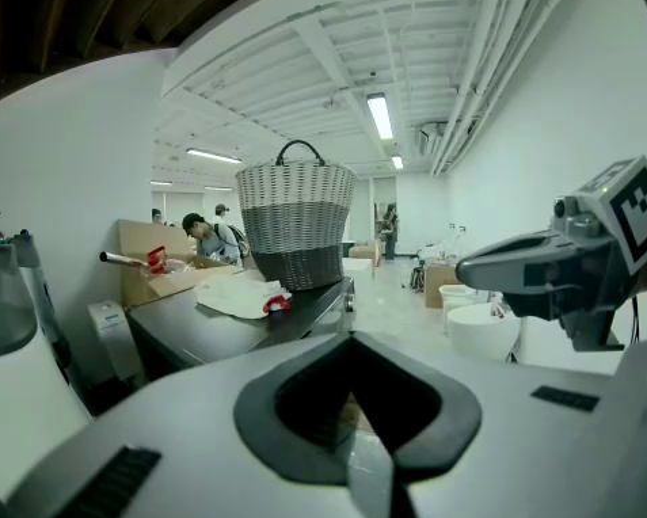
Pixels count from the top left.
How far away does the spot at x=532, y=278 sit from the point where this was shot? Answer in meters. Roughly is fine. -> Approximately 0.1 m.
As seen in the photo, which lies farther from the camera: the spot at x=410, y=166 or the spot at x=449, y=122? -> The farther one is the spot at x=410, y=166.
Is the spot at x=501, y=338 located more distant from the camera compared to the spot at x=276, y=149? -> no
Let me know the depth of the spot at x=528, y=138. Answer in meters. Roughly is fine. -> It's 1.0 m away.
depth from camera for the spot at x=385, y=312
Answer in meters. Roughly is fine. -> Estimated at 2.8 m.
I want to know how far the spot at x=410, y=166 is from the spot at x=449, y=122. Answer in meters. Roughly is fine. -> 2.0 m
